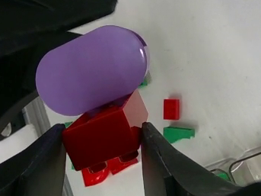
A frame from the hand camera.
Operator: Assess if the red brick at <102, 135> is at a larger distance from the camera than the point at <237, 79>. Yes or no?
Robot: no
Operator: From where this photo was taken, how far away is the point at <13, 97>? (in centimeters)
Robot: The camera is 21.5 cm from the point at <13, 97>.
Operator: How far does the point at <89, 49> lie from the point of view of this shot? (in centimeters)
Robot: Looks like 15.7 cm.
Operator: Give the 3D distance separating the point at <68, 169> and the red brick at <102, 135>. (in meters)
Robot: That's roughly 0.318 m.
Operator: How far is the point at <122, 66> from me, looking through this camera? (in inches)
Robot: It's roughly 6.1 in from the lens.
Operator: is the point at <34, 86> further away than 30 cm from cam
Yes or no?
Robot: no
